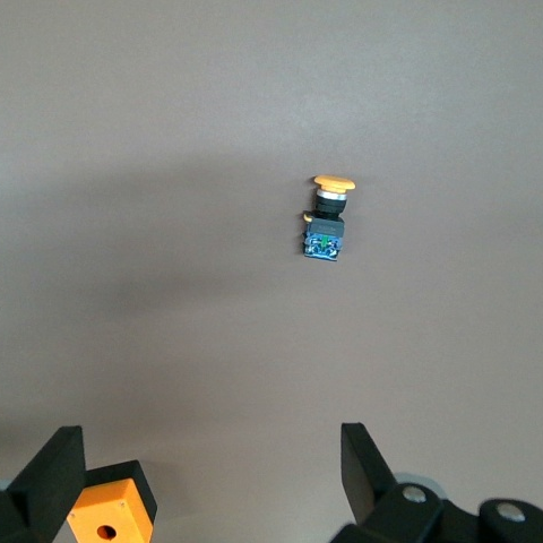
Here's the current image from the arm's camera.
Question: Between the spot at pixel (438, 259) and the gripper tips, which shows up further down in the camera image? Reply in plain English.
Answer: The gripper tips are further down in the camera image.

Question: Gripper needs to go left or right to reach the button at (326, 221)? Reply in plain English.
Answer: Relative to my fingers, the button at (326, 221) is on my right.

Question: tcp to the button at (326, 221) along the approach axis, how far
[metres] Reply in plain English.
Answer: In the gripper's forward direction, the gap from the tips to the button at (326, 221) measures 0.264 metres.

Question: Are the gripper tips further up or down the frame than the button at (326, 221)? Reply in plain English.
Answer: In the frame, the gripper tips appear further down.

